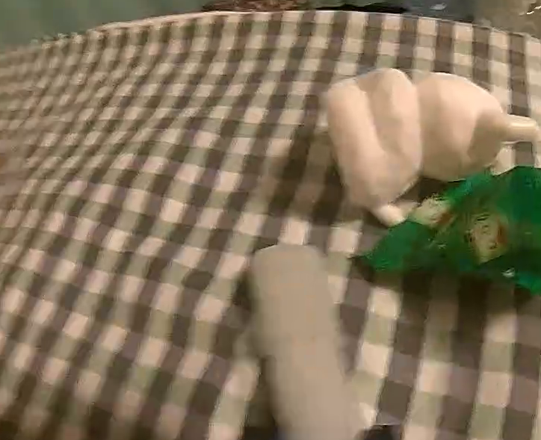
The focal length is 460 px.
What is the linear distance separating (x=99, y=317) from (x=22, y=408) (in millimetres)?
45

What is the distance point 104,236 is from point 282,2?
144.3 cm

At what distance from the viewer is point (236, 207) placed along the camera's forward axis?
178 millimetres

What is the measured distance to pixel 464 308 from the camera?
130 millimetres

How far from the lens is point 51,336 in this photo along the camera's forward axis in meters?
0.156

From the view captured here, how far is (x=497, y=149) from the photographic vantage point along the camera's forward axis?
0.133m

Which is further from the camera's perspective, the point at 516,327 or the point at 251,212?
the point at 251,212

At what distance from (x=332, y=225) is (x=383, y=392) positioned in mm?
64

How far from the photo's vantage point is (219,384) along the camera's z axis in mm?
131

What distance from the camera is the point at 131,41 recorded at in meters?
0.300

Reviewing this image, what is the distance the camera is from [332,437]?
10.2 centimetres

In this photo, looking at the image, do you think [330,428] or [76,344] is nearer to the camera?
[330,428]

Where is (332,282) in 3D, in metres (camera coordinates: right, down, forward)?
(0.020, 0.020, 0.146)

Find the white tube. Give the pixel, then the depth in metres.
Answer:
(314, 414), 0.107 metres

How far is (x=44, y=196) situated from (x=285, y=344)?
0.519ft

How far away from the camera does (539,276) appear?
0.350ft

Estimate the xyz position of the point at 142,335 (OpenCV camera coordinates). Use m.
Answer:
(-0.044, 0.037, 0.148)

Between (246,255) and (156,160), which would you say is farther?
(156,160)
